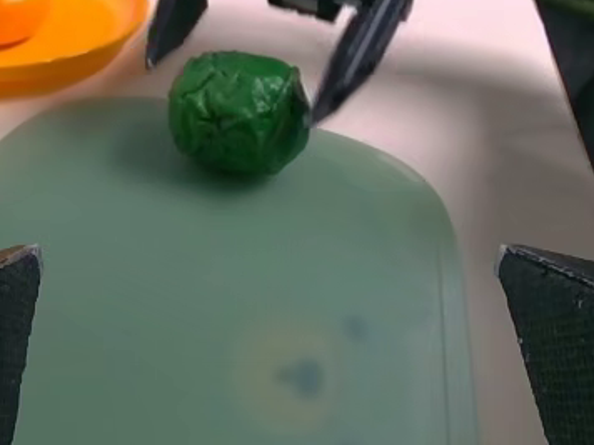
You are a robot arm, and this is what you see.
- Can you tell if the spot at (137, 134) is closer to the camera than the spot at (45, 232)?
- No.
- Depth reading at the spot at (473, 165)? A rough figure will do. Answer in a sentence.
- That's 35 cm.
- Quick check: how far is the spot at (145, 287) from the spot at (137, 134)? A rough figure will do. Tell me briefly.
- Somewhere around 10 cm.
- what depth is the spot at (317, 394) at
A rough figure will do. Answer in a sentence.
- It's roughly 22 cm from the lens.
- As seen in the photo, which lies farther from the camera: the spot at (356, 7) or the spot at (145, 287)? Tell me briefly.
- The spot at (356, 7).
